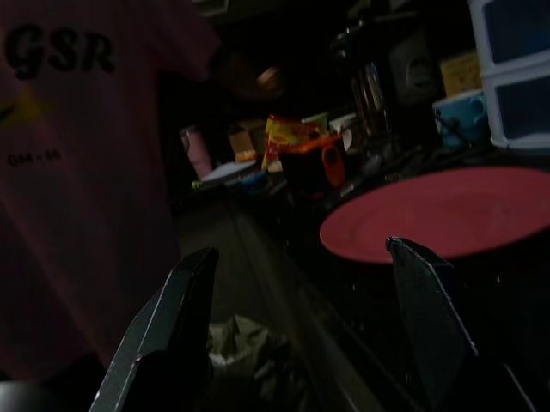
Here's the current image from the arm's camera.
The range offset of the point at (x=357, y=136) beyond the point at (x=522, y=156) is 36.7 cm.
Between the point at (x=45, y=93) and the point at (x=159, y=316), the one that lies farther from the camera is the point at (x=45, y=93).
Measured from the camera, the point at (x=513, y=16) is 43.7 cm away.
